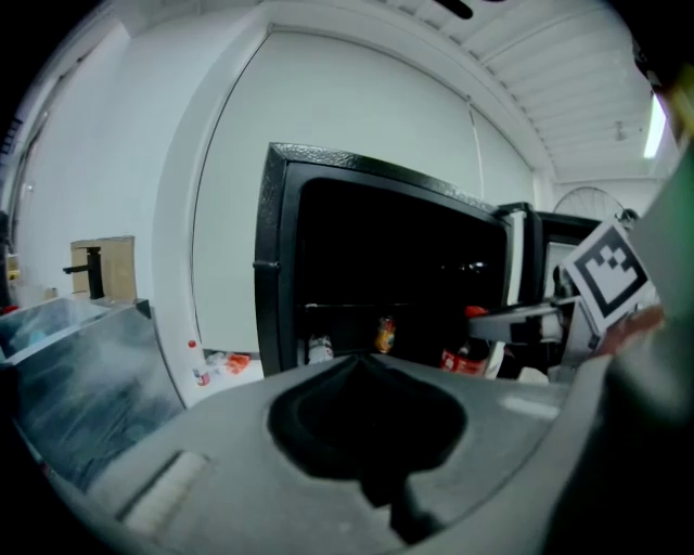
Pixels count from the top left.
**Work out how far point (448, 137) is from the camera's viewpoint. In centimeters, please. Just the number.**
87.3

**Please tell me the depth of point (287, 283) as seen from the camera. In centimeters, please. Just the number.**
14.4

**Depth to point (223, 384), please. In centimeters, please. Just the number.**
54.3

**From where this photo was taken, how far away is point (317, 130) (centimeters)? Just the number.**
62.9

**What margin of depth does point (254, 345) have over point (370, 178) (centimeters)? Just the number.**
55.0

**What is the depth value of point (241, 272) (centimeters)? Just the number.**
63.8

